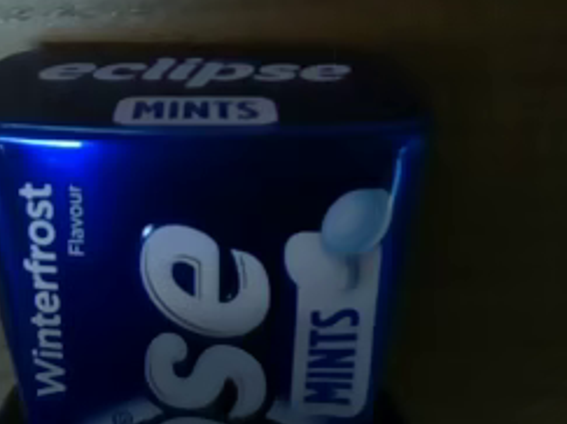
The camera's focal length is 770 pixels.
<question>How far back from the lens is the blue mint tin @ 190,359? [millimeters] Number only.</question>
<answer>64</answer>
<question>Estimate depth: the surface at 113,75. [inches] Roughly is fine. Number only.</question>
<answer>3</answer>
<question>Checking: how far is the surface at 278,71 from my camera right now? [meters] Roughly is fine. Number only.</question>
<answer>0.07</answer>
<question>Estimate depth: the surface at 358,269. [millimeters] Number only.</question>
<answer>61</answer>
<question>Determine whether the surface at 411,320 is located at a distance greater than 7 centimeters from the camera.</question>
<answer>Yes</answer>
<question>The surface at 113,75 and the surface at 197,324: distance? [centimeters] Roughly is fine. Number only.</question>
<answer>2</answer>
